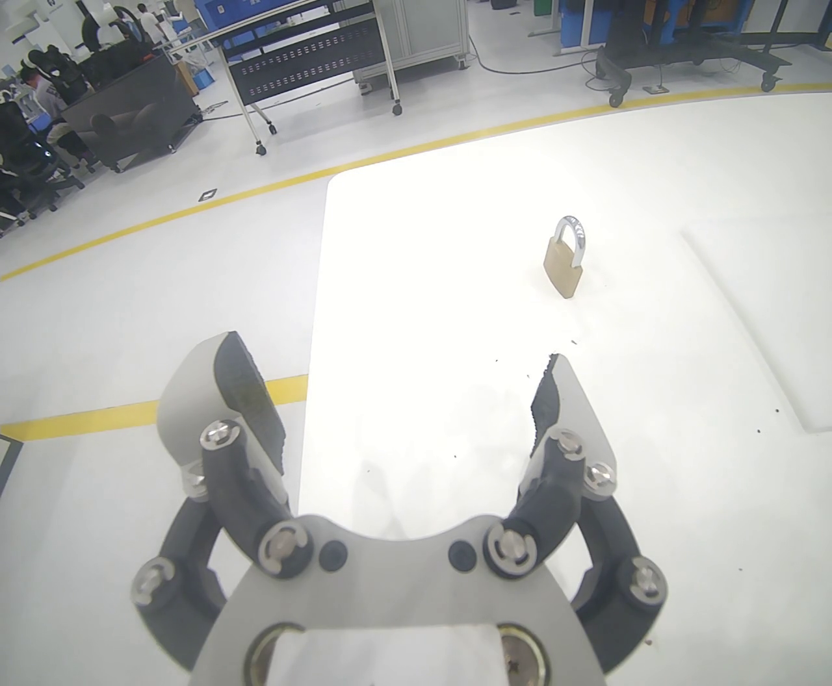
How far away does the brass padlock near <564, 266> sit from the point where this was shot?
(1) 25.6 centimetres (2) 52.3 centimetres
1
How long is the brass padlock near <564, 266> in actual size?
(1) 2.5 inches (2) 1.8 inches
1
